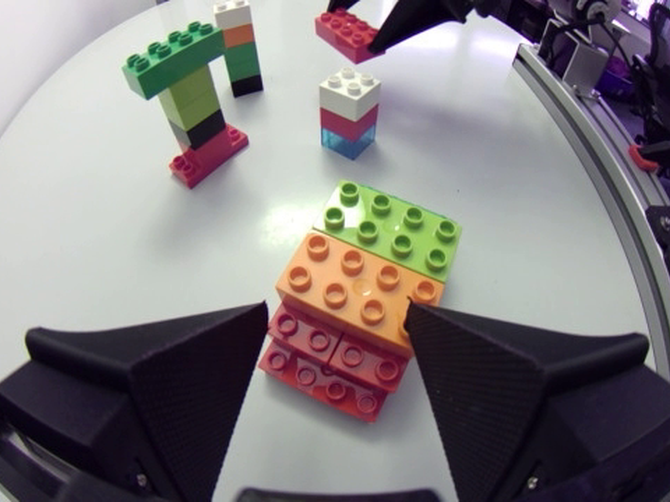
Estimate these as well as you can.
nearest to cam (the surface at (201, 221)|the surface at (281, 444)) ... The surface at (281, 444)
the surface at (302, 310) vs the surface at (432, 135) nearer camera ... The surface at (302, 310)
range delta the surface at (508, 260) minus the surface at (182, 389) ... 13 cm
viewer distance to the surface at (303, 247) ... 13 cm
range the surface at (302, 310) to the surface at (182, 389) ... 7 cm
